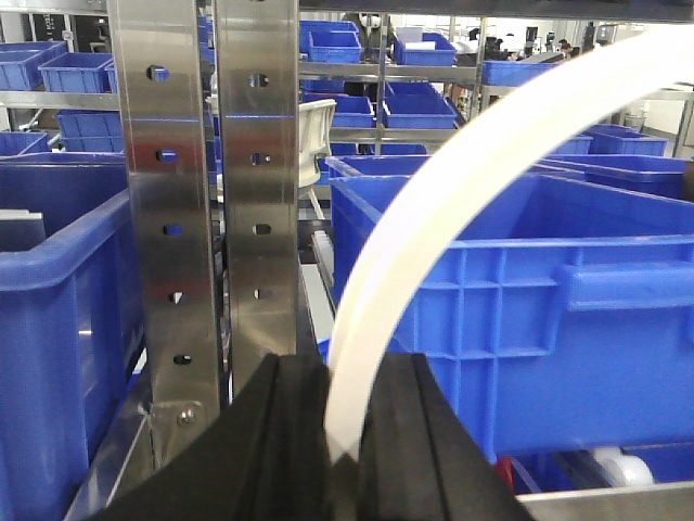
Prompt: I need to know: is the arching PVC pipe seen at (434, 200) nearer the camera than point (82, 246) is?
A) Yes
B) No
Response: A

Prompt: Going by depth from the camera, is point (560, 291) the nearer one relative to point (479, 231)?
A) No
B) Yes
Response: B

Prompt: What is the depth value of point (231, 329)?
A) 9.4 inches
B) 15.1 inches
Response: B

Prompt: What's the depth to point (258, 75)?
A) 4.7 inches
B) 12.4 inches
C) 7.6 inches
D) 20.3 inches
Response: B

